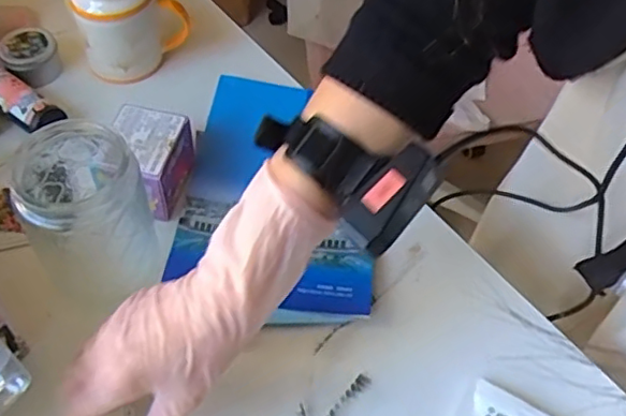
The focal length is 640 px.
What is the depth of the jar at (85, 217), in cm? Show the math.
Edge pixels: (45, 127), (130, 296)
Physical span ≈ 15.0 cm
Apparent span = sqrt((130 - 45)^2 + (296 - 127)^2) = 189 px
Distance = focal length * physical span / apparent span = 640 * 15.0 / 189 = 50.8 cm
